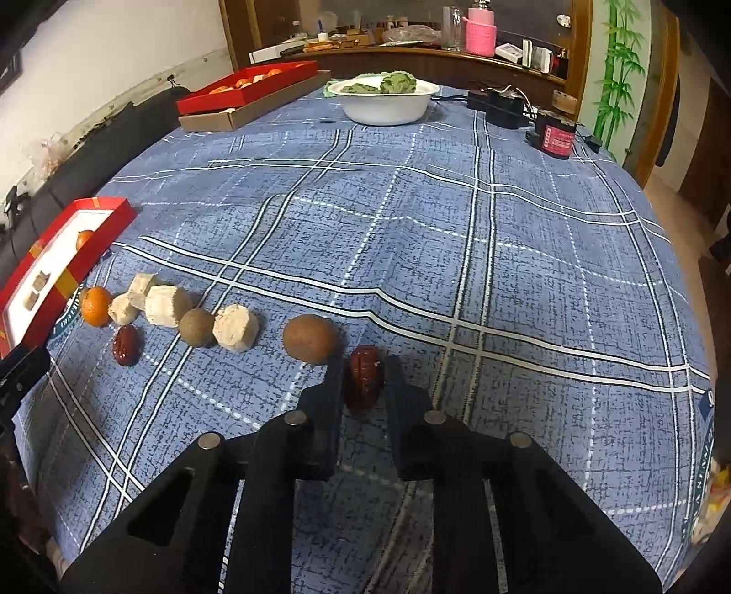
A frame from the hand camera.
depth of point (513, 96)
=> around 0.283 meters
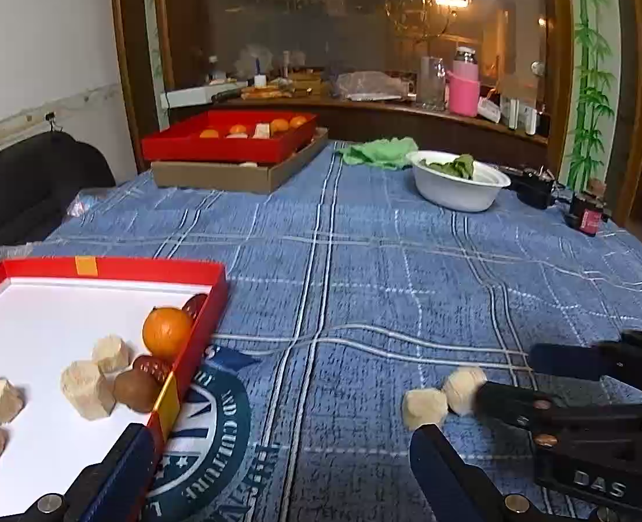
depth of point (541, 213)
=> around 0.497 meters
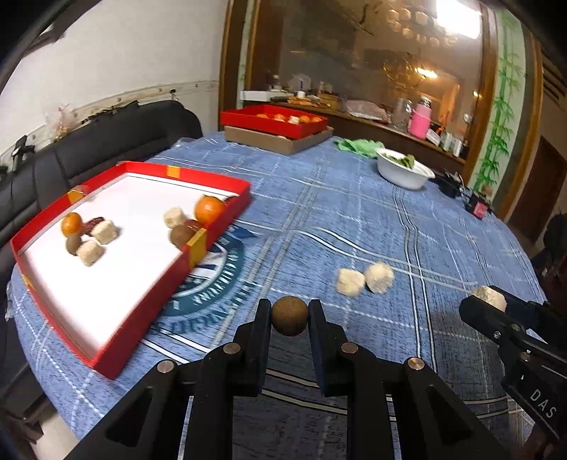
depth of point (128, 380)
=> around 0.099 meters
